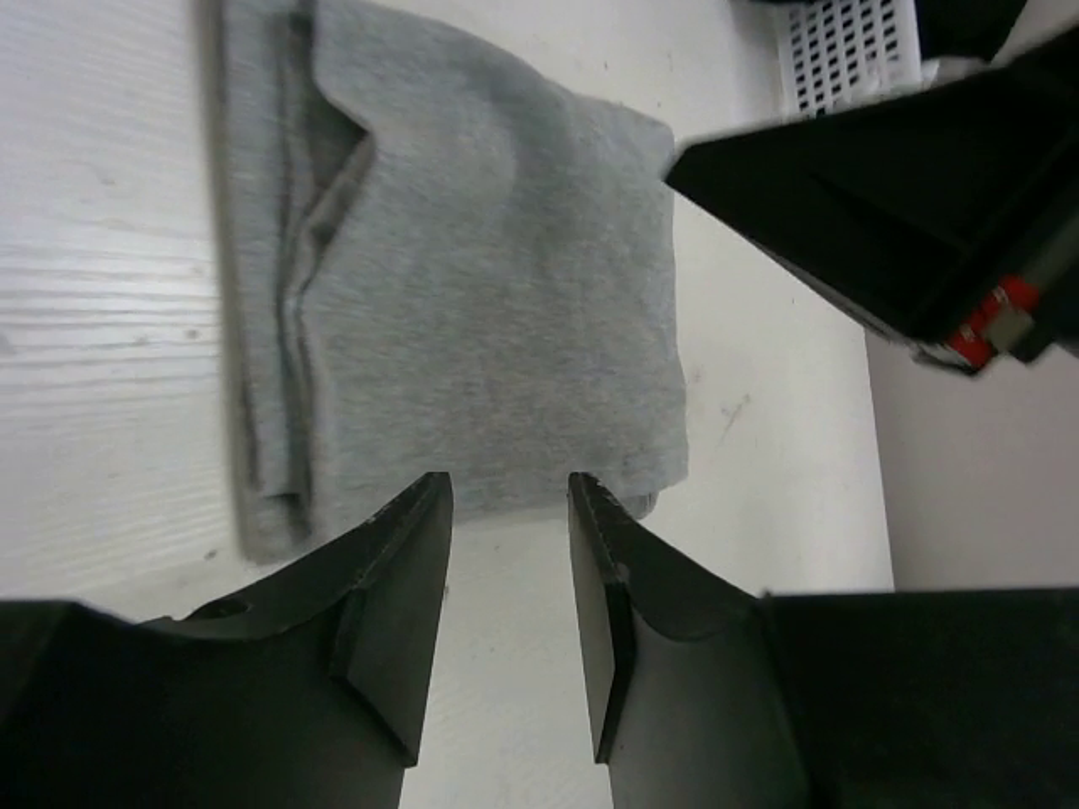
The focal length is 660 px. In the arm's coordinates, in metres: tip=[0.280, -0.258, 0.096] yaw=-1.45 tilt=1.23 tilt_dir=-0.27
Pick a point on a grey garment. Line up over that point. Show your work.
Grey garment: pixel (459, 285)
Spot straight below the gripper: (326, 498)
Offset right in the picture ≈ 0.044 m
Offset up in the picture ≈ 0.078 m
Picture right, in the arm's axes = (cos(yaw), sin(yaw)) = (cos(-1.45), sin(-1.45)) = (0.121, -0.993)
Picture up, in the arm's axes = (-sin(yaw), cos(yaw)) = (0.993, 0.121)
Move = offset right * picture right + offset up * picture up = 0.044 * (0.121, -0.993) + 0.078 * (0.993, 0.121) = (0.083, -0.034) m
Goal = tip + move = (0.280, -0.258) + (0.083, -0.034) = (0.363, -0.292) m
Distance to move = sqrt(0.083^2 + (-0.034)^2) = 0.090 m
Lined up to begin with (within 0.02 m)? 0.090 >= 0.02, so no
